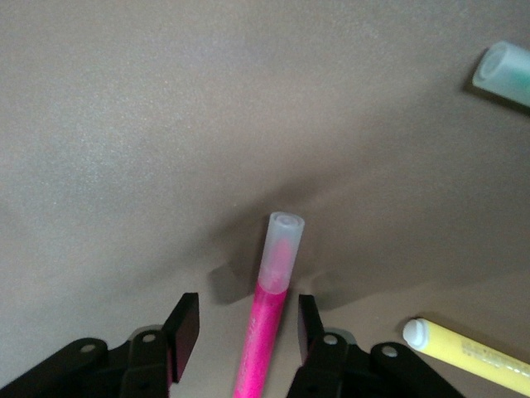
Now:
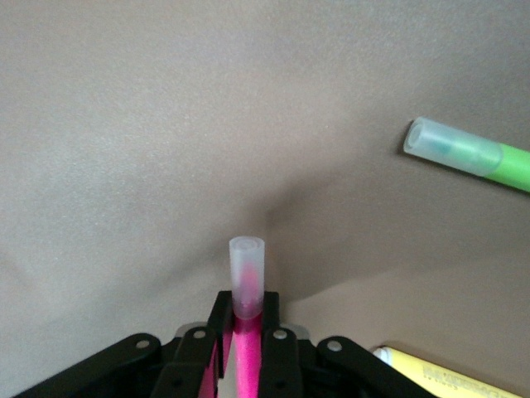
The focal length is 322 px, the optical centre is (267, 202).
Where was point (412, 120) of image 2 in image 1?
[488, 48]
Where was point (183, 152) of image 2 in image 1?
[208, 79]
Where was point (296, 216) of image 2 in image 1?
[335, 164]
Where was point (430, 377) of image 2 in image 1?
[469, 353]
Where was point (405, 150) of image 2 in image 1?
[475, 83]
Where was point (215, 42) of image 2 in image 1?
out of view
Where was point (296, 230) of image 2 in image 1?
[334, 181]
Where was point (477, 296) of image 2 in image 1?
out of view
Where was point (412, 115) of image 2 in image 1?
[488, 42]
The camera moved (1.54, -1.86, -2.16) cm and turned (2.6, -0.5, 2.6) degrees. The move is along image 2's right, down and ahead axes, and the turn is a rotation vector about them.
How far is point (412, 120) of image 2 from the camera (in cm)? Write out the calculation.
In image 1: (488, 48)
Lens distortion: small
Without the rotation = (488, 48) rotated by (-2.6, 0.5, -2.6) degrees = (481, 55)
Parallax in x = 481 - 412 = 69 px
Pixels from centre = 481 - 267 = 214 px
Depth = (focal length * move right - pixels from centre * move ahead) / parallax = (322 * 1.54 - 214 * (-2.16)) / 69 = (495.88 - (-462.24)) / 69 = 958.12 / 69 = 13.9 cm
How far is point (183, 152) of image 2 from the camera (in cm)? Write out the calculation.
In image 1: (208, 79)
Lens distortion: small
Without the rotation = (208, 79) rotated by (-2.6, 0.5, -2.6) degrees = (207, 98)
Parallax in y = 98 - 152 = -54 px
Pixels from centre = 98 - 202 = -104 px
Depth = (focal length * move down - pixels from centre * move ahead) / parallax = (322 * (-1.86) - (-104) * (-2.16)) / (-54) = (-598.92 - 224.64) / (-54) = -823.56 / (-54) = 15.3 cm
